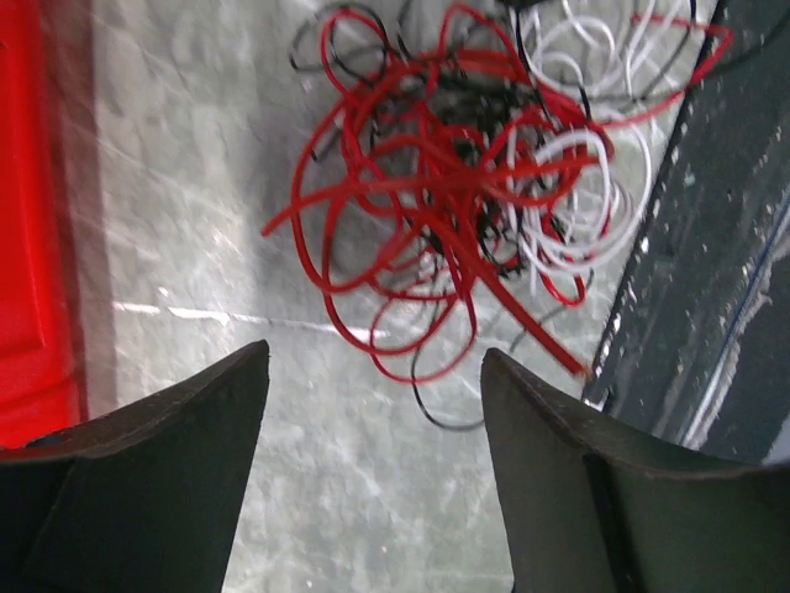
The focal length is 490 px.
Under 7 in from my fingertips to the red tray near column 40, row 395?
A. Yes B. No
A.
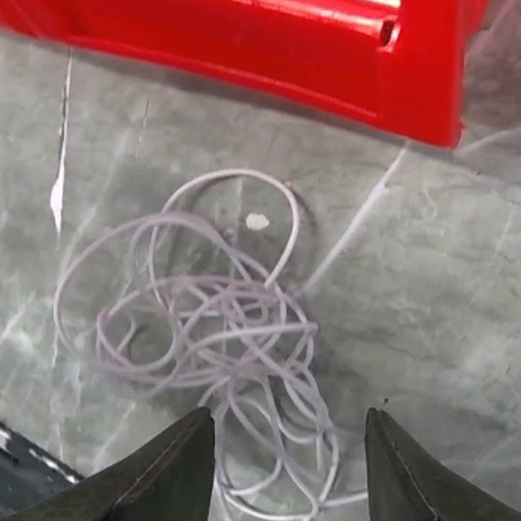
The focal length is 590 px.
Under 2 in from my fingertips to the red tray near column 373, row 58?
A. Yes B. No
B.
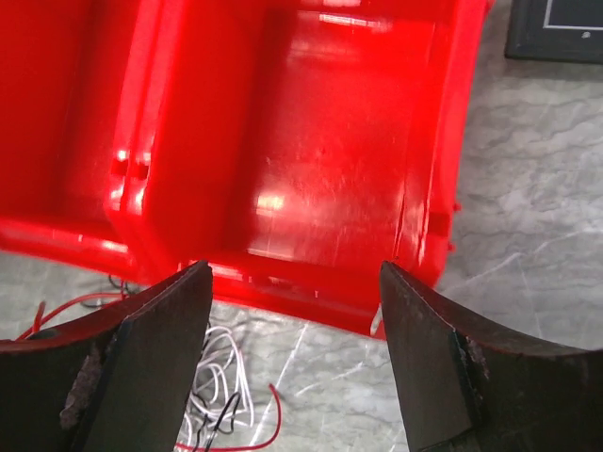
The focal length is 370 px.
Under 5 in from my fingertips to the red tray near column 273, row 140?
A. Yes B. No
A.
